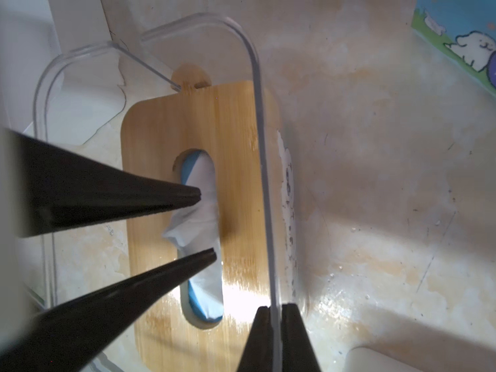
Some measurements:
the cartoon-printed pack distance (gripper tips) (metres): 0.153
